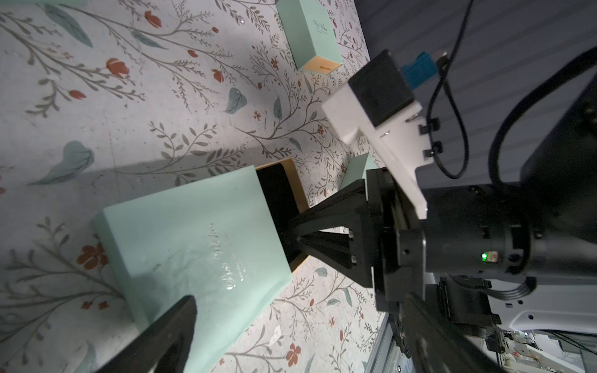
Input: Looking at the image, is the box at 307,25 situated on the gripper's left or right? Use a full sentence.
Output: To center on the box at 307,25, the arm must translate right.
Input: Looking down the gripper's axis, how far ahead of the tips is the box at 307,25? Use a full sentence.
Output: Projected onto the approach axis, the distance from the fingertips to the box at 307,25 comes to 28.1cm.
